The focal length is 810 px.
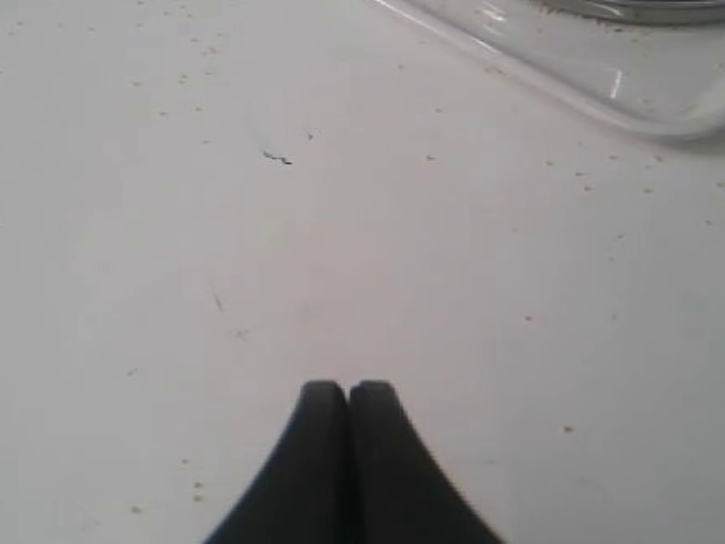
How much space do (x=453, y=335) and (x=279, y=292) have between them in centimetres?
5.8

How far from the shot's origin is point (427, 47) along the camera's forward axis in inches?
13.60

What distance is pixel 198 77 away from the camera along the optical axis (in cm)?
34.5

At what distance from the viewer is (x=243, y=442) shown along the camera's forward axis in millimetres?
230

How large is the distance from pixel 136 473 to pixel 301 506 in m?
0.156

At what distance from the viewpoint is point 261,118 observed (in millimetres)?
323

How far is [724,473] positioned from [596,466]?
3.1cm

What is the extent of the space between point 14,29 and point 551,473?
0.318 meters

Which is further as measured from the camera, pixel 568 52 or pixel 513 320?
pixel 568 52

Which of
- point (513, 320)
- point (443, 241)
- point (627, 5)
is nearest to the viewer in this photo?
point (513, 320)

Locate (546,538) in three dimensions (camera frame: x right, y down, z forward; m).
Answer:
(0.045, 0.065, 0.207)

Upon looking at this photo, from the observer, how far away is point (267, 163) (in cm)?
30.6

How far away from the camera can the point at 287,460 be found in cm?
9.3

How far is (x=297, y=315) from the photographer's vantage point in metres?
0.257

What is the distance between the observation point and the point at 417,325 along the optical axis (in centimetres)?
25.2

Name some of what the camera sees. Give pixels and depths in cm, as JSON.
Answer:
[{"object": "tray", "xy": [634, 87], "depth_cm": 31.5}]

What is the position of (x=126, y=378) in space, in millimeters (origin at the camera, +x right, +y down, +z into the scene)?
(-71, 32, 247)
